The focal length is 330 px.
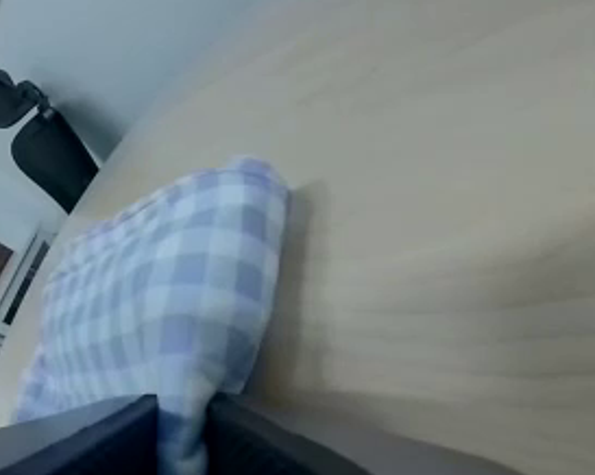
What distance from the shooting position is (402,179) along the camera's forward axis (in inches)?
5.05

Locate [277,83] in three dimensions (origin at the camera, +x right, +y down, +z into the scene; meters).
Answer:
(-0.011, -0.129, 0.267)

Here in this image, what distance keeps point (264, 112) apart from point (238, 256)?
163 mm

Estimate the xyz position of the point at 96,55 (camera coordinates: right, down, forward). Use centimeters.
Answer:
(-60.3, -60.1, 84.0)

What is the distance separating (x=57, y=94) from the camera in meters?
0.930

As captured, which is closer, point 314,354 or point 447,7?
point 314,354

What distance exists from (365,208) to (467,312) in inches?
2.21

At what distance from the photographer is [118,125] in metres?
1.073

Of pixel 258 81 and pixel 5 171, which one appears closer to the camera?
pixel 258 81

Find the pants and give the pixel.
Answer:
(149, 277)

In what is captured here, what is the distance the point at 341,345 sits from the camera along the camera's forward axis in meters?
0.110

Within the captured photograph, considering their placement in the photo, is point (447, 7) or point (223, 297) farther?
point (447, 7)

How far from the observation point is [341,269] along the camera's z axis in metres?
0.126

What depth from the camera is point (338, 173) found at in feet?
0.502

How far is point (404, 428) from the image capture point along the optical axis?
0.282ft

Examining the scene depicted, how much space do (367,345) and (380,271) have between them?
25 millimetres

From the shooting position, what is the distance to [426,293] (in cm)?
10.2

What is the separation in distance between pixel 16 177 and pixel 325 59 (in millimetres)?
1777
